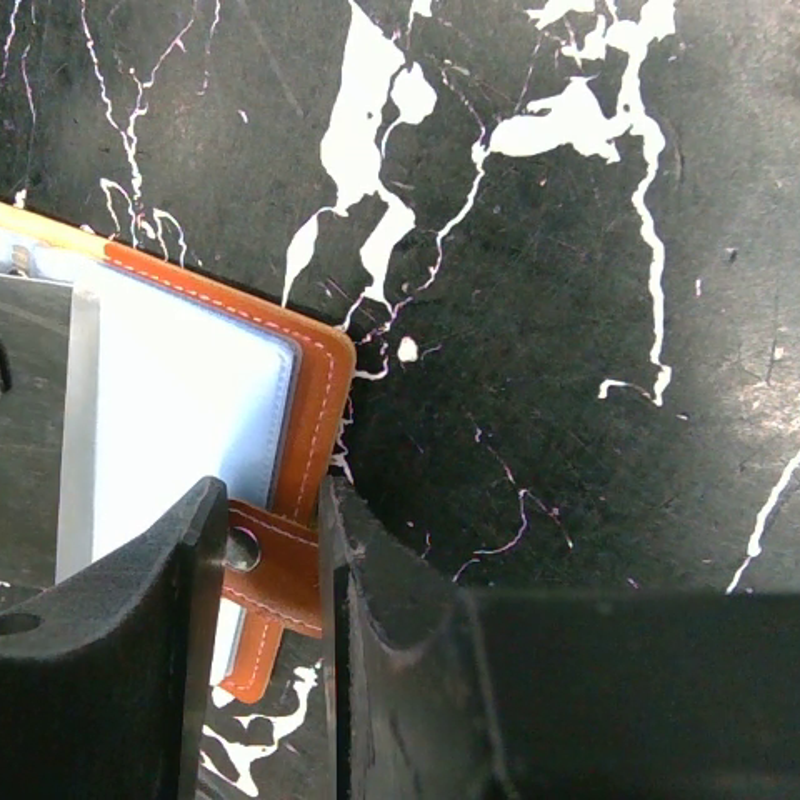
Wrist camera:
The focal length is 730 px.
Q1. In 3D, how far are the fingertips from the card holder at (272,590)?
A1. about 0.021 meters

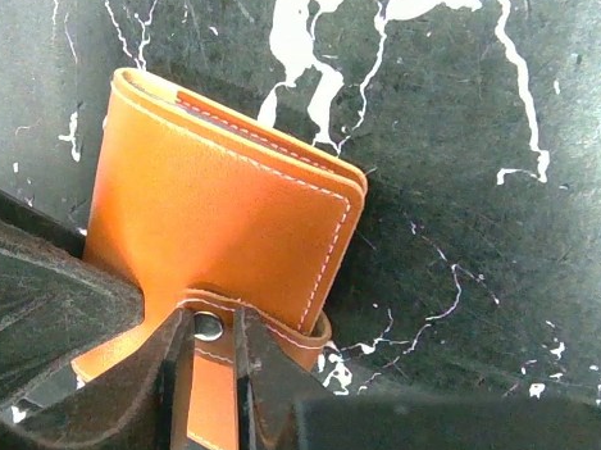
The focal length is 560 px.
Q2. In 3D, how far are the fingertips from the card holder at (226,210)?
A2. about 0.030 meters

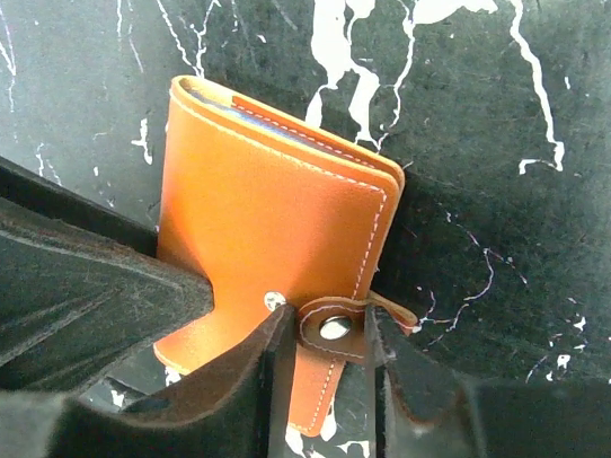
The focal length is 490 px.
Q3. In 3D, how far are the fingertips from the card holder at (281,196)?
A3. about 0.040 meters

